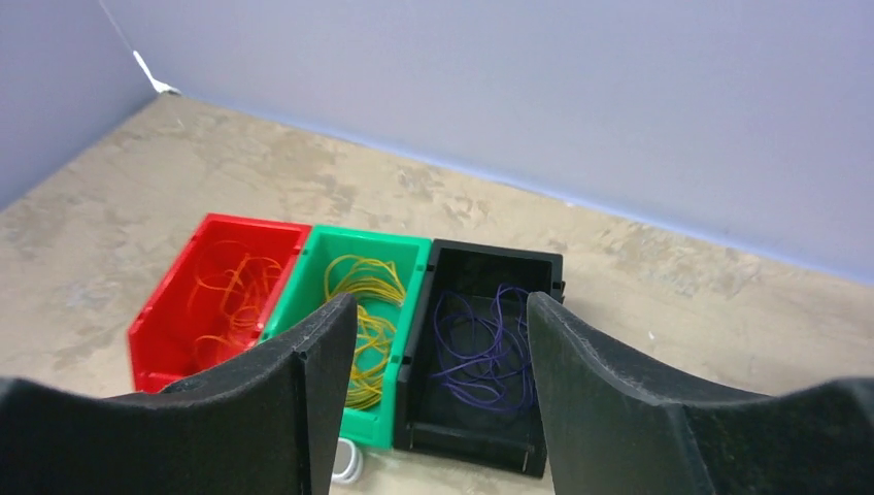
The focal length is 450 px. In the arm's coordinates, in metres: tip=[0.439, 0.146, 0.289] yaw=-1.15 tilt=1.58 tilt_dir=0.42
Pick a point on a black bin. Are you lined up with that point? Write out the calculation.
Black bin: at (444, 428)
Going straight down, the gripper lands at: (468, 487)
Error right in the image ≈ -0.015 m
Error up in the image ≈ 0.033 m
Image right, in the arm's axes = (cos(yaw), sin(yaw)) = (cos(-1.15), sin(-1.15)) = (0.408, -0.913)
Image up, in the arm's axes = (-sin(yaw), cos(yaw)) = (0.913, 0.408)
Move = error right * image right + error up * image up = -0.015 * (0.408, -0.913) + 0.033 * (0.913, 0.408) = (0.024, 0.027) m
Target = tip + move = (0.439, 0.146) + (0.024, 0.027) = (0.463, 0.173) m
Length of the move = sqrt(0.024^2 + 0.027^2) = 0.036 m
Lined up (within 0.02 m)? 0.036 >= 0.02, so no
